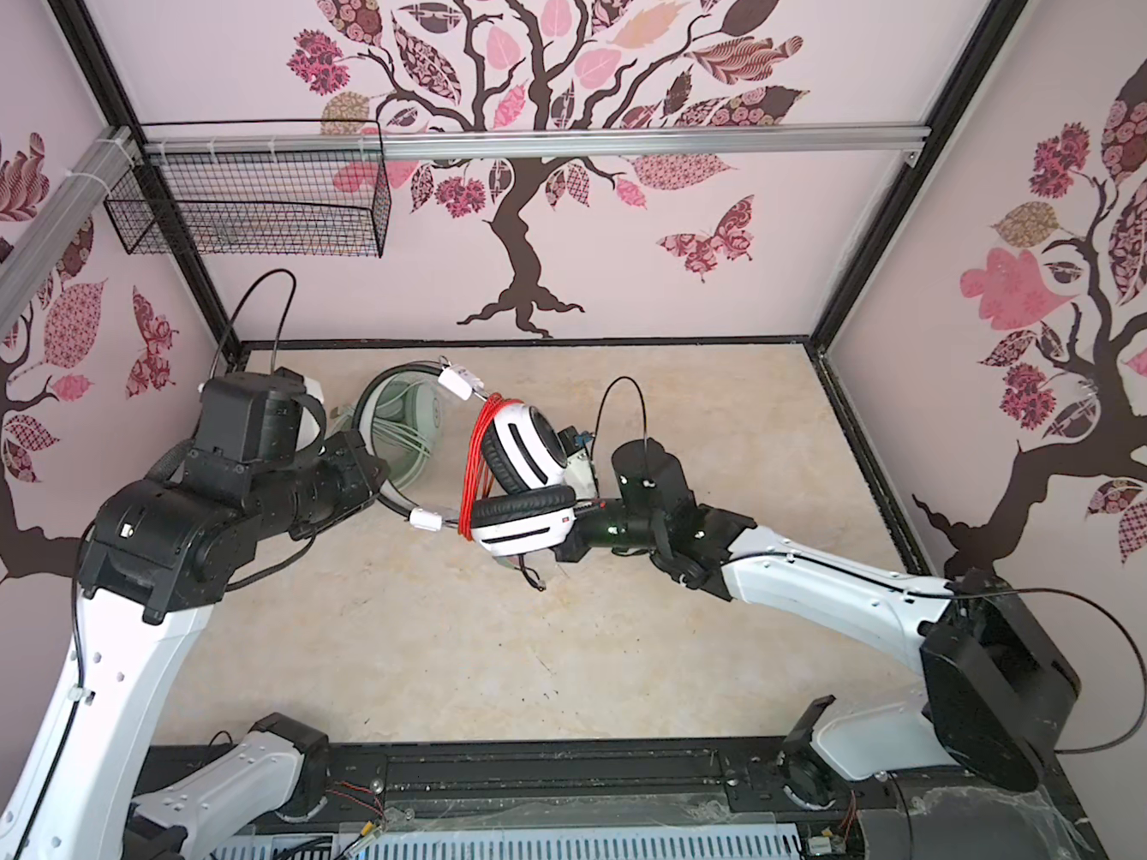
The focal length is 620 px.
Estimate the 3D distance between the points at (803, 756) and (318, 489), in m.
0.590
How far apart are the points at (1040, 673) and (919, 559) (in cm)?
62.0
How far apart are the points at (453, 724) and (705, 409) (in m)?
0.676
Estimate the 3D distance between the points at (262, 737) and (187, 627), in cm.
33.4
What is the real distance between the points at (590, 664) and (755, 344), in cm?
73.0
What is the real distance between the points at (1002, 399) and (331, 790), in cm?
100.5
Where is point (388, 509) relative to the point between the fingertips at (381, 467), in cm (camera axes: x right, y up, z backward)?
1.4, -3.7, 3.6
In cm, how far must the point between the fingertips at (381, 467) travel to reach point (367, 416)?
6.0
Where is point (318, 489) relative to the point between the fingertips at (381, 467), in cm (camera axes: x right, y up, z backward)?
-2.7, -0.4, 13.1
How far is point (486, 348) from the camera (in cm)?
122.8
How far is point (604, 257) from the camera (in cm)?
114.8
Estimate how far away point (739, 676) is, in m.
0.838
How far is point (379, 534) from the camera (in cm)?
97.6
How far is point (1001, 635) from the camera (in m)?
0.476
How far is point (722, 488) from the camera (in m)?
1.022
